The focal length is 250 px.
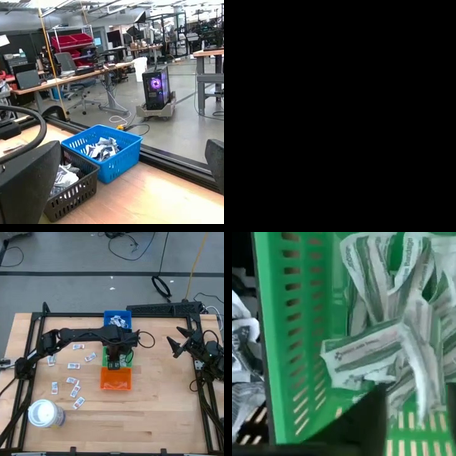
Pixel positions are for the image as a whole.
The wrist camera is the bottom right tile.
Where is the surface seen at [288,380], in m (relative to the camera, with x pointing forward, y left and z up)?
(0.123, 0.025, -0.017)

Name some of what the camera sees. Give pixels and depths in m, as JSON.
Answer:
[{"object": "green bin", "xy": [285, 322], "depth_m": 0.115}, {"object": "slim pale green-grey wrapper", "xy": [415, 361], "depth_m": 0.110}]

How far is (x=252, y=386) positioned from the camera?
173mm

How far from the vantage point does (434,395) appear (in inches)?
4.50

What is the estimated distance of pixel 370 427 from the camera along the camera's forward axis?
0.227ft

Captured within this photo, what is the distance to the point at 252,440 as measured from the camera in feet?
0.51

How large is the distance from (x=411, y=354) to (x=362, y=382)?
48 millimetres

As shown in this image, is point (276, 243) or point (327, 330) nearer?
point (276, 243)

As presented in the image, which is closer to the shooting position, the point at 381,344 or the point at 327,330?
the point at 381,344

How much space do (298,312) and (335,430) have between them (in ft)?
0.24

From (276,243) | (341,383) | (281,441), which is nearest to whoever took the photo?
(276,243)

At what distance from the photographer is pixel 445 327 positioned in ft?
0.40

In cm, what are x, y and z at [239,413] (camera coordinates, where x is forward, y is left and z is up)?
(15.4, 5.8, -4.0)

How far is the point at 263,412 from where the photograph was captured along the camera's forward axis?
165mm

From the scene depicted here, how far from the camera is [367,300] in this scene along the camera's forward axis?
131 mm

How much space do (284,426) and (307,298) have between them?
0.06 meters

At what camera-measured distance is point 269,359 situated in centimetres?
11.3

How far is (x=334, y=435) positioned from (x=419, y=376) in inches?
2.41
